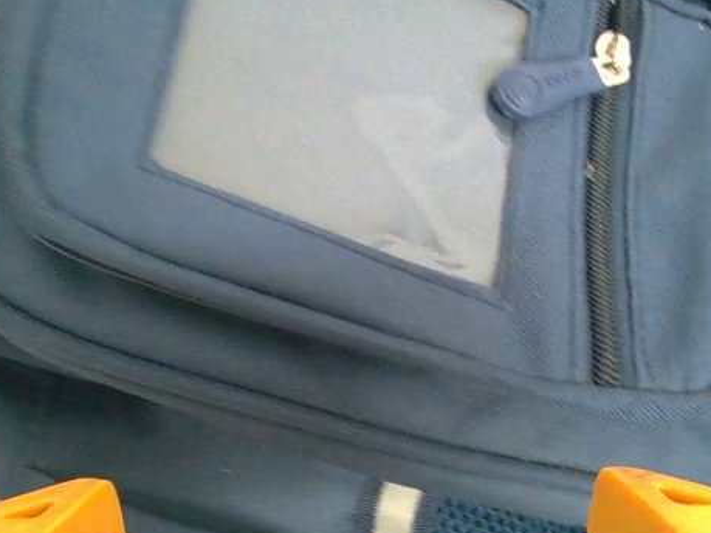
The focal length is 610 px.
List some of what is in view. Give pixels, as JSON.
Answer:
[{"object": "bag", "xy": [321, 377]}]

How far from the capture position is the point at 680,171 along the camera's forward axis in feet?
0.53

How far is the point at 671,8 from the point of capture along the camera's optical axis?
17.2 centimetres

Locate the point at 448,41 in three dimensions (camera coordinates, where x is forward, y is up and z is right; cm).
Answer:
(15.5, 5.7, 2.4)

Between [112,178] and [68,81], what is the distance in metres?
0.02

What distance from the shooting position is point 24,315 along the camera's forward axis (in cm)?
11.1

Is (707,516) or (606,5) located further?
(606,5)

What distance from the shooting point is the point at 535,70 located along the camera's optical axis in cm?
15.4

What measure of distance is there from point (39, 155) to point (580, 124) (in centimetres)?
12.8

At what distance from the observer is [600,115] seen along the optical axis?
0.16 m

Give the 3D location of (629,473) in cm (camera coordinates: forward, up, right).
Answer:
(8.6, -3.0, 3.9)

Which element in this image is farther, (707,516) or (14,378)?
(14,378)

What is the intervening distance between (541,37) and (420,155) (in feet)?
0.17

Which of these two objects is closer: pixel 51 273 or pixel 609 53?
pixel 51 273

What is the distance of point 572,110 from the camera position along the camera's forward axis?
0.16m

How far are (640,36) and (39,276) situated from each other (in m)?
0.16

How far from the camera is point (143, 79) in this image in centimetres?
12.2

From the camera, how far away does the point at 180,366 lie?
117 millimetres
